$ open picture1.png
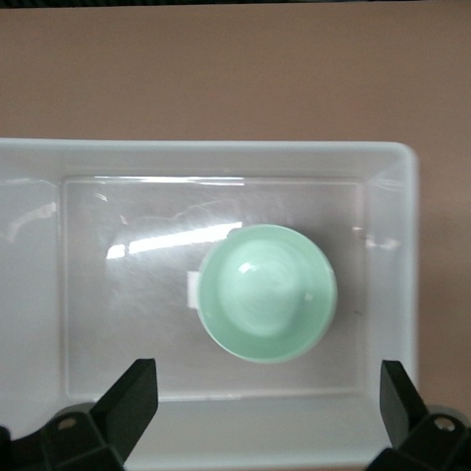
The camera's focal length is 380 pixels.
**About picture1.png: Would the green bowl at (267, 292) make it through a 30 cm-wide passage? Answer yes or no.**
yes

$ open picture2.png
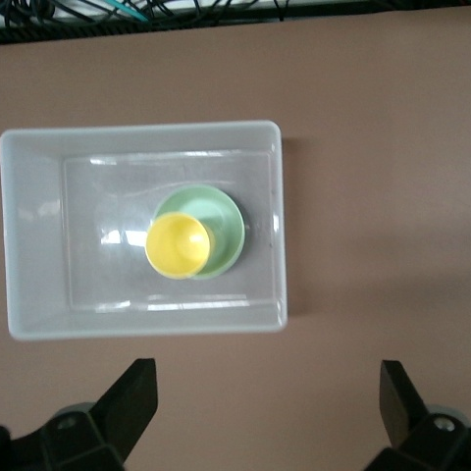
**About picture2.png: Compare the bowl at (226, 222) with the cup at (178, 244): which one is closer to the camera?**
cup

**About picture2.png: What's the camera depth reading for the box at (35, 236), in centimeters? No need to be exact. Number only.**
48

